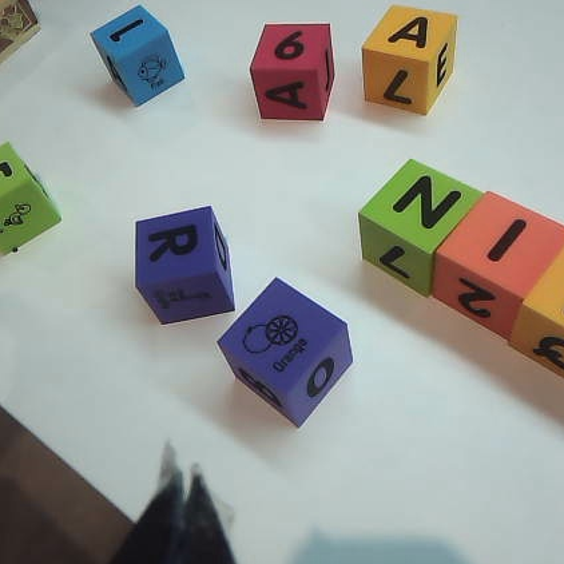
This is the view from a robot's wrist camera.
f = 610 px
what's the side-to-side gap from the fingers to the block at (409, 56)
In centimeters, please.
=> right: 11.9 cm
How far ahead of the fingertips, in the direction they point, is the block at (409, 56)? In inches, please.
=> ~14.7 in
